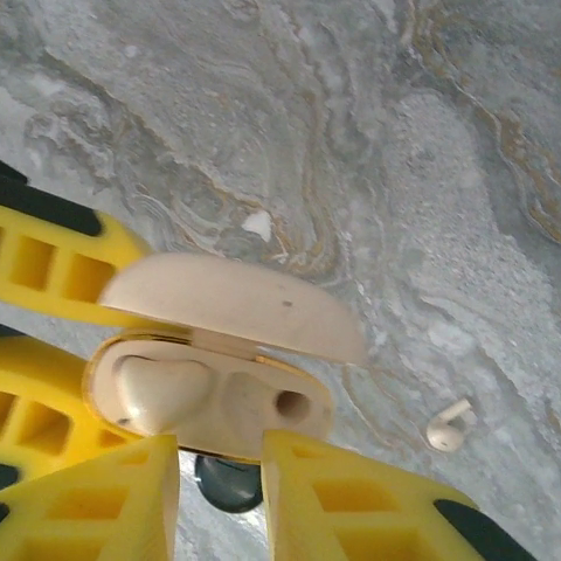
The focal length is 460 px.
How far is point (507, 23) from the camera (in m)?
0.266
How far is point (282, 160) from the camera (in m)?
0.303
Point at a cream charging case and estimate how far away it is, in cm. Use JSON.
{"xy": [196, 382], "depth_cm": 9.3}
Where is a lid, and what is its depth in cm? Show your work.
Pixel: (249, 304)
Opposite edges: (111, 281), (359, 326)
Size in pixels = sqrt((359 - 111)^2 + (326 - 281)^2) = 252 px
Physical size: about 4.7 cm
Depth = focal length * physical size / size in pixels = 460 * 4.7 / 252 = 8.6 cm
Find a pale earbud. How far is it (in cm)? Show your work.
Pixel: (443, 437)
Opposite edges: (442, 450), (451, 405)
Size in pixels = sqrt((451 - 442)^2 + (450 - 405)^2) = 46 px
Physical size: about 2.4 cm
Depth = focal length * physical size / size in pixels = 460 * 2.4 / 46 = 24.0 cm
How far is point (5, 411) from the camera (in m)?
0.105
